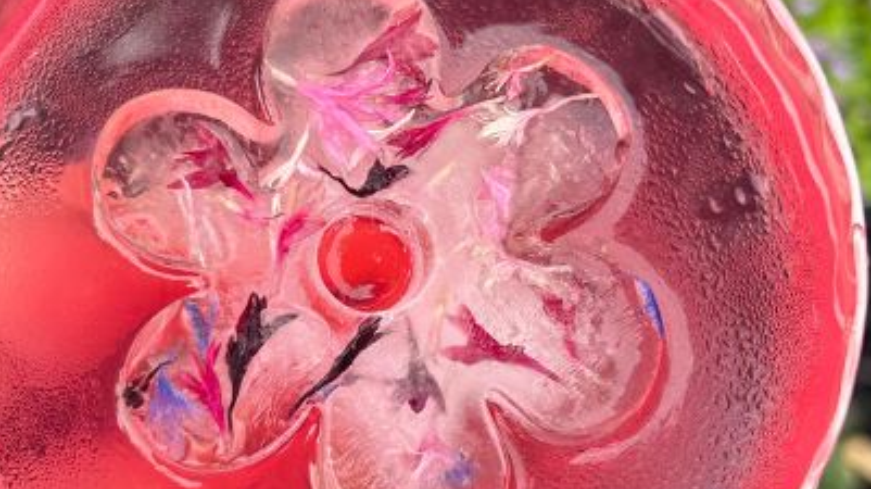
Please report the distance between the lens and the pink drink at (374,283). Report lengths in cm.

Roughly 25.0 cm

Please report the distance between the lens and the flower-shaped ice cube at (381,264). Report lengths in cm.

Roughly 25.0 cm

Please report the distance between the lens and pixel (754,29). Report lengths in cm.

Roughly 25.0 cm

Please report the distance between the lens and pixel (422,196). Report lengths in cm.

Roughly 25.2 cm

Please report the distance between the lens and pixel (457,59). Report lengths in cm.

Roughly 25.1 cm

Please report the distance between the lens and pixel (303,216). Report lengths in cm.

Roughly 25.3 cm

